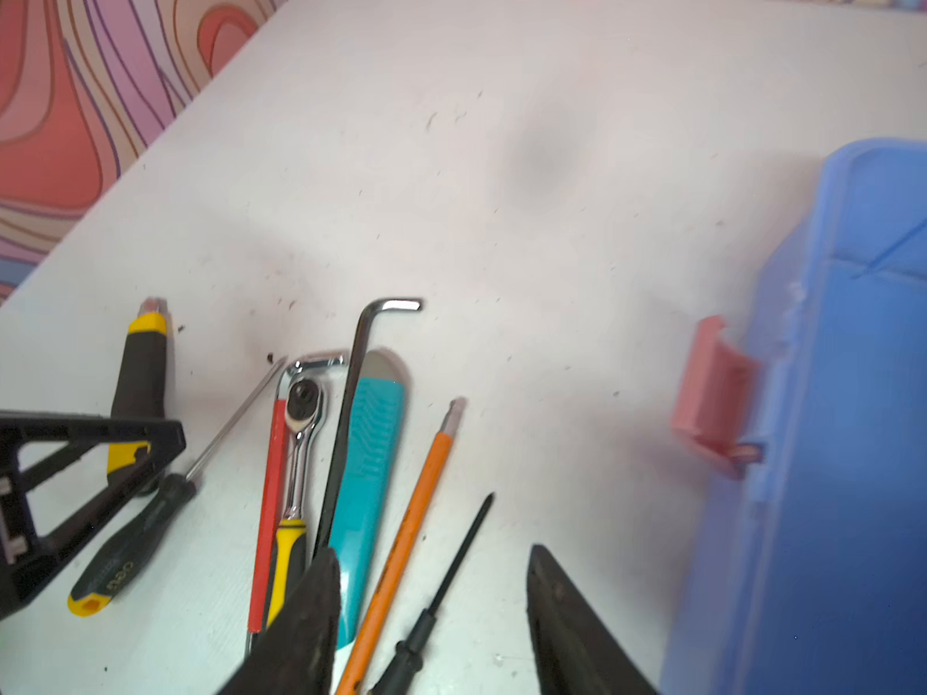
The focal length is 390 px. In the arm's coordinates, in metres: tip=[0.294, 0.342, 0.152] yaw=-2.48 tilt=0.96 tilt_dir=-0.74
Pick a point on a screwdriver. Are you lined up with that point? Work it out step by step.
Screwdriver: at (126, 553)
Where the gripper would land, going straight down: (480, 561)
Gap right in the image ≈ -0.215 m
Gap up in the image ≈ 0.005 m
Image right, in the arm's axes = (cos(yaw), sin(yaw)) = (cos(-2.48), sin(-2.48)) = (-0.789, -0.614)
Image up, in the arm's axes = (-sin(yaw), cos(yaw)) = (0.614, -0.789)
Move = gap right · image right + gap up · image up = -0.215 · (-0.789, -0.614) + 0.005 · (0.614, -0.789) = (0.173, 0.128) m
Target = tip + move = (0.294, 0.342) + (0.173, 0.128) = (0.467, 0.470) m
Distance to move = √(0.173² + 0.128²) = 0.215 m
Lined up (within 0.02 m)? 0.215 ≥ 0.02, so no
